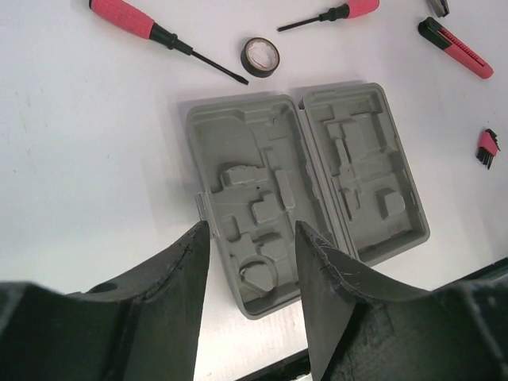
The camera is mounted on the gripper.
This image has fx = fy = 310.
Question: Moving forward 28 cm along where it's aimed, does the hand stay short of the small screwdriver @ (121, 13)?
(A) Yes
(B) No
Answer: (B)

Question: What depth does the camera see the grey case @ (323, 164) at?
(A) 32.9 cm
(B) 15.7 cm
Answer: (A)

Question: gripper to the grey case @ (323, 164): go left or go right?
(A) right
(B) left
Answer: (A)

Question: Tell me the sideways offset of the small screwdriver @ (121, 13) relative to the end effector.
(A) right: 12.0 cm
(B) left: 12.0 cm
Answer: (B)

